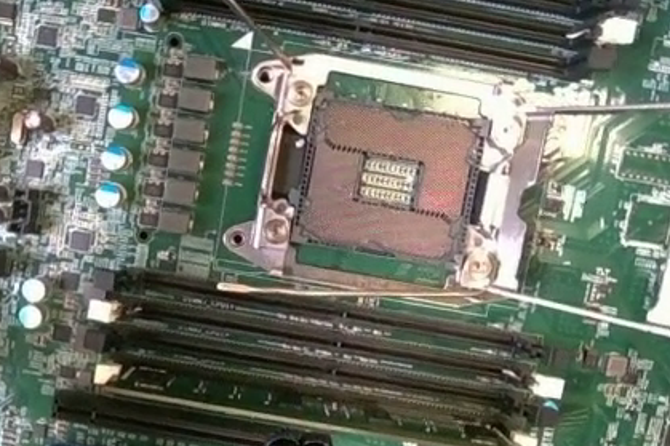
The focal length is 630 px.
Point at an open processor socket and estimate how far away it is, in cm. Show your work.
Pixel: (381, 178)
Opposite edges: (268, 153), (506, 194)
Apparent size = √((506 - 268)² + (194 - 153)²) = 242 px
Actual size ≈ 8.0 cm
Distance from the camera = focal length × actual size / apparent size = 630 × 8.0 / 242 = 20.8 cm
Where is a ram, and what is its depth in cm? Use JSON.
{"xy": [381, 416], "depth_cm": 20.4}
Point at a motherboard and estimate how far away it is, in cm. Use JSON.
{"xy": [63, 114], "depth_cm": 21.5}
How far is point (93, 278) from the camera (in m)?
0.22
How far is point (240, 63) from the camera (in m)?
0.21
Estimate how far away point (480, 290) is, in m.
0.21
